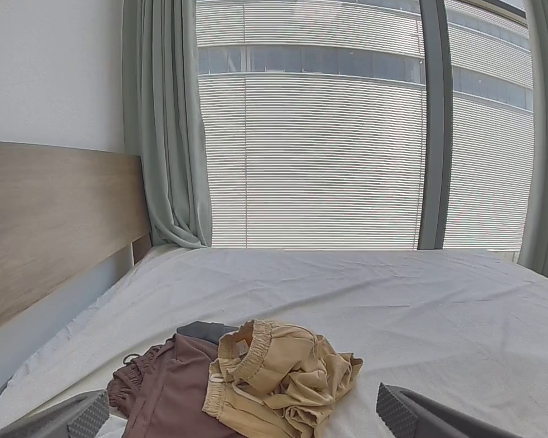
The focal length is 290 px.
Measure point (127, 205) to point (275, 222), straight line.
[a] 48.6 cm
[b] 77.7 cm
b
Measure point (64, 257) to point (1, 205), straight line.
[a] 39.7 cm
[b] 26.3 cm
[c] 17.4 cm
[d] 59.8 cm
b
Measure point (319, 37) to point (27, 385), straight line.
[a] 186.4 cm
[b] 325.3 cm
a
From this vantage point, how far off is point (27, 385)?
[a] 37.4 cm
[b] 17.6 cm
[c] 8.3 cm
a
